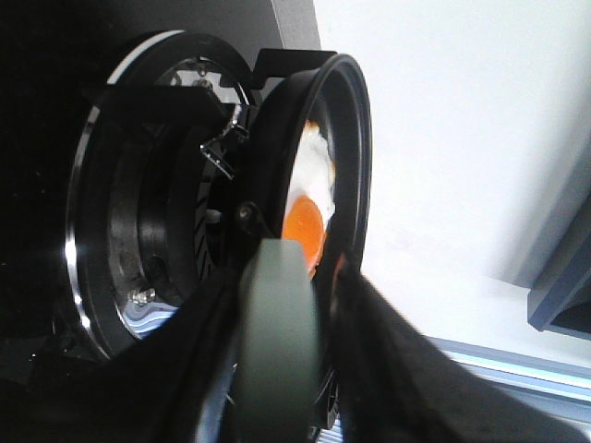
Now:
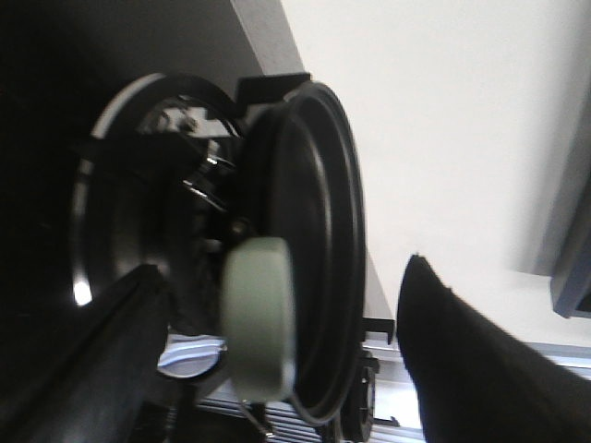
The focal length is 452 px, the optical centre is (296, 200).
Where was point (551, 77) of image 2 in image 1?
[568, 91]
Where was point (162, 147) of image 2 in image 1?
[182, 106]
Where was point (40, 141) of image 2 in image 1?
[48, 82]
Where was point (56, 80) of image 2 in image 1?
[73, 19]
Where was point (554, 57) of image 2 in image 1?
[575, 72]
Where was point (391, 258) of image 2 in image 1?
[376, 251]
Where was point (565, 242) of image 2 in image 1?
[551, 257]
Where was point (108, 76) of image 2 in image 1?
[127, 22]
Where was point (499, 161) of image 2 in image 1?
[500, 169]
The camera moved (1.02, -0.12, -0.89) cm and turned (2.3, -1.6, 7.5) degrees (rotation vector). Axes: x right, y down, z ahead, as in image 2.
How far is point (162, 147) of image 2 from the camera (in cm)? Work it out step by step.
Match in image 1: (182, 106)
Lens distortion: small
Without the rotation = (182, 106) rotated by (-2.3, 1.6, -7.5) degrees = (186, 140)
Shift in x = 186 - 162 = 24 px
Pixels from centre = 186 - 296 = -110 px
Depth = (focal length × move right - pixels from centre × move ahead) / shift = (452 × 1.02 - (-110) × (-0.89)) / 24 = (461.04 - 97.9) / 24 = 363.14 / 24 = 15.1 cm
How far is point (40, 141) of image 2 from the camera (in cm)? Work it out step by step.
Match in image 1: (48, 82)
Lens distortion: small
Without the rotation = (48, 82) rotated by (-2.3, 1.6, -7.5) degrees = (54, 134)
Shift in x = 54 - 40 = 14 px
Pixels from centre = 54 - 296 = -242 px
Depth = (focal length × move right - pixels from centre × move ahead) / shift = (452 × 1.02 - (-242) × (-0.89)) / 14 = (461.04 - 215.38) / 14 = 245.66 / 14 = 17.5 cm
